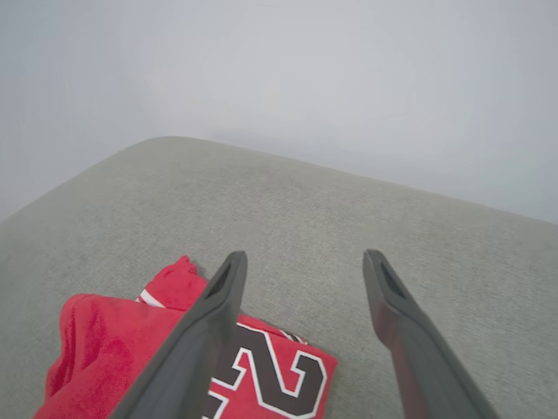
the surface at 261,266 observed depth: 28.8 cm
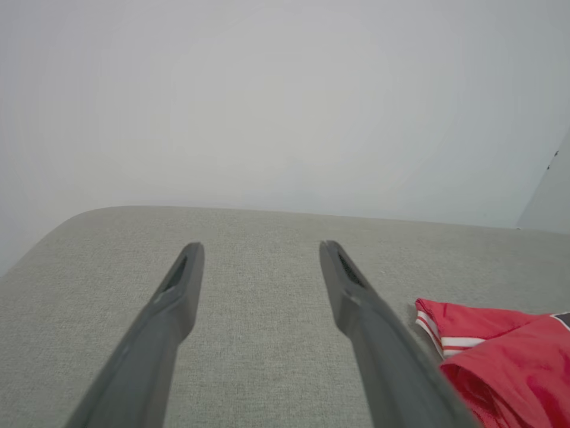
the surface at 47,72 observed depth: 43.8 cm
